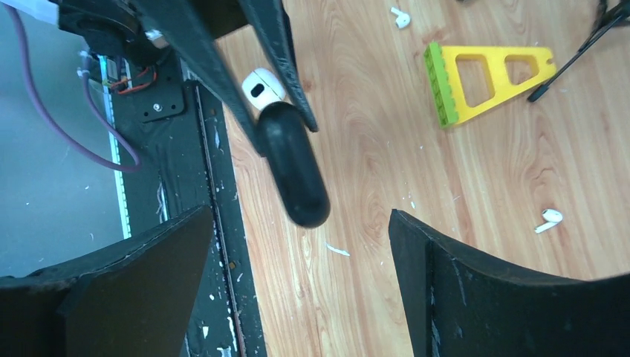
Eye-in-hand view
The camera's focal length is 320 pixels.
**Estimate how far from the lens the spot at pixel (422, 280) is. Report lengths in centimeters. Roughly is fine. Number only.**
10

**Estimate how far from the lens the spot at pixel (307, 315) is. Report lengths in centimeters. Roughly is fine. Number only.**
39

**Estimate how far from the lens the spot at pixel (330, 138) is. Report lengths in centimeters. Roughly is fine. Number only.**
40

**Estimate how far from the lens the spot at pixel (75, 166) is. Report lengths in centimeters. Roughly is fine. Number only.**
44

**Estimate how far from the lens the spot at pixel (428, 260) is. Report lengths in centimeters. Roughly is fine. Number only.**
10

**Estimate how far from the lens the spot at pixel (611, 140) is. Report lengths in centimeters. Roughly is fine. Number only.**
36

